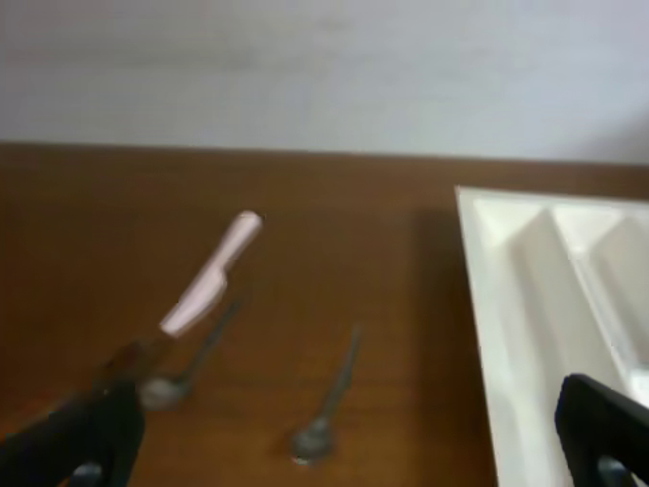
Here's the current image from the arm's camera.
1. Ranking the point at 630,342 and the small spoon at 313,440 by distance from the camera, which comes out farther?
My answer is the point at 630,342.
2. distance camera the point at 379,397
It's 319 mm away.
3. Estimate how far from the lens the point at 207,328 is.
Estimated at 374 mm.
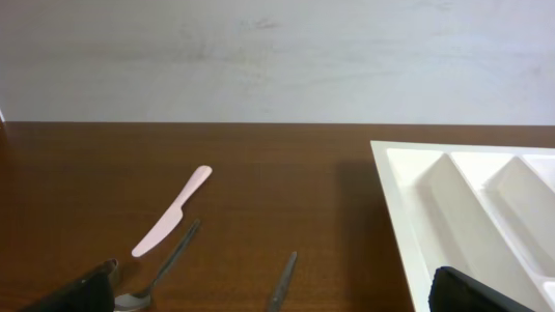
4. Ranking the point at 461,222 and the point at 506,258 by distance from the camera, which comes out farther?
My answer is the point at 461,222.
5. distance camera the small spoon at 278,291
It's 291 mm away.
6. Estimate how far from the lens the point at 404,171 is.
Estimated at 433 mm.
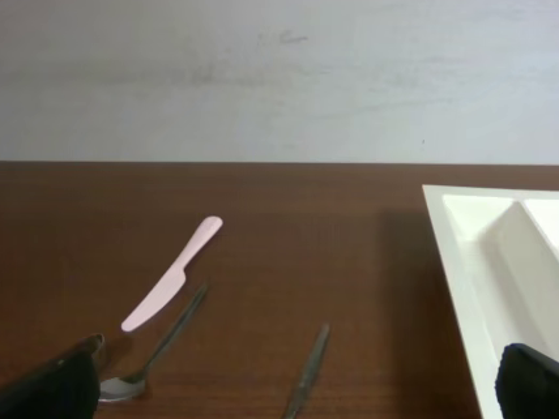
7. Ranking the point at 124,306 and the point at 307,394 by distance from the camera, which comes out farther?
My answer is the point at 124,306.
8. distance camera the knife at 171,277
It's 390 mm away.
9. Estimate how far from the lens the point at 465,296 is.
Estimated at 285 mm.
